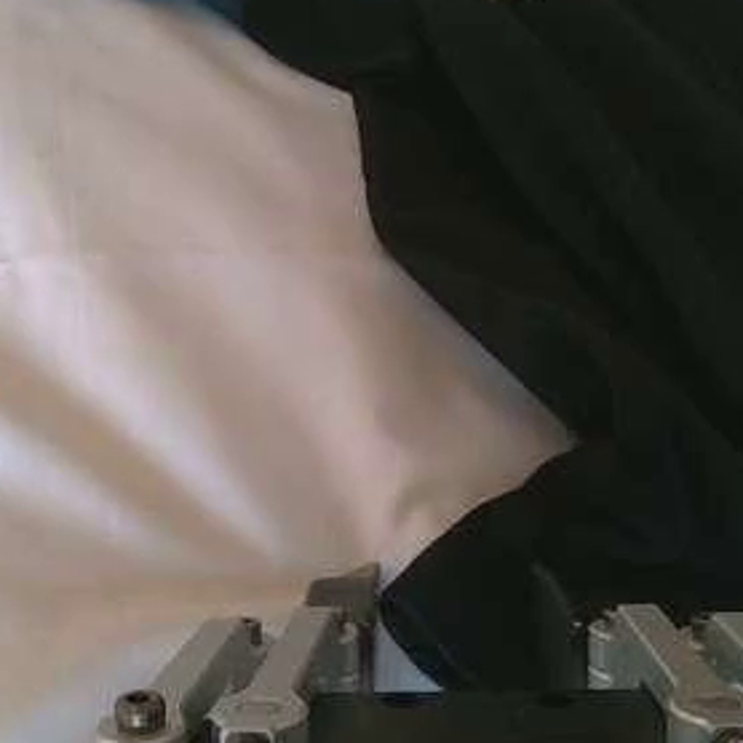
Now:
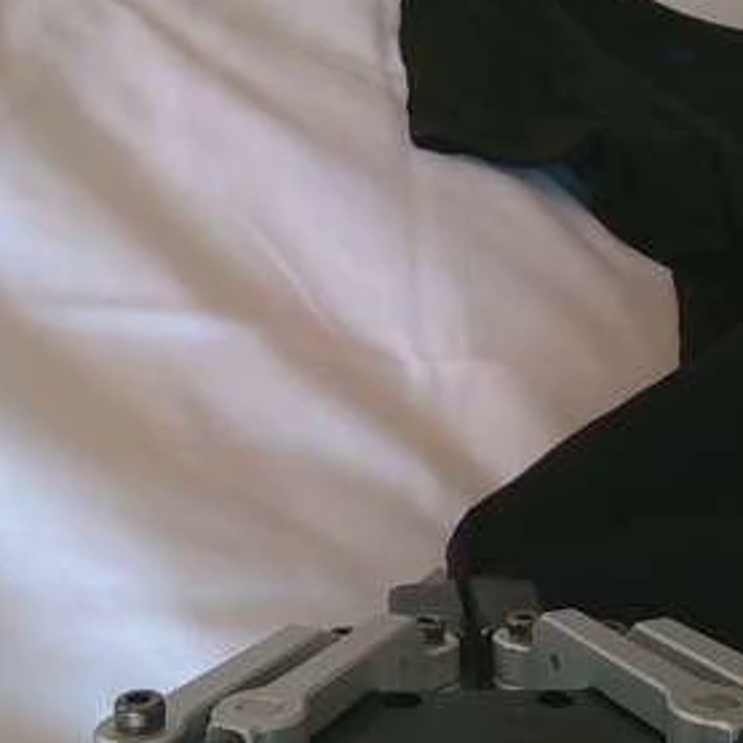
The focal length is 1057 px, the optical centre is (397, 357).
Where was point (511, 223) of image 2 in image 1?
[129, 58]
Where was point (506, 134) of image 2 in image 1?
out of view
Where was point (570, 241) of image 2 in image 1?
[212, 74]
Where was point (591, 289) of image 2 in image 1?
[240, 133]
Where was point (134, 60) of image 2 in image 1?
out of view
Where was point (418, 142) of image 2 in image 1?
out of view
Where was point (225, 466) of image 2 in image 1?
out of view
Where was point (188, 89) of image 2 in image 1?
out of view
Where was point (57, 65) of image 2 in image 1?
out of view
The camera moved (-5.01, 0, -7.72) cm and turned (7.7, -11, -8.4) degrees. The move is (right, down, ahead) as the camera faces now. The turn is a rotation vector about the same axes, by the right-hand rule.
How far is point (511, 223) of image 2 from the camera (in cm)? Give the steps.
In image 1: (129, 58)
Lens distortion: small
Without the rotation = (129, 58) rotated by (-7.7, 11, 8.4) degrees = (375, 193)
Parallax in x = 375 − 511 = -136 px
Pixels from centre = 375 − 397 = -22 px
Depth = (focal length × move right − pixels from centre × move ahead) / parallax = (1057 × (-5.01) − (-22) × (-7.72)) / (-136) = (-5295.57 − 169.84) / (-136) = -5465.41 / (-136) = 40.2 cm
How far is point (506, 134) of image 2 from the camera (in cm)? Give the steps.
In image 1: out of view, so can't triangulate
Estimated depth ≈ 43.6 cm
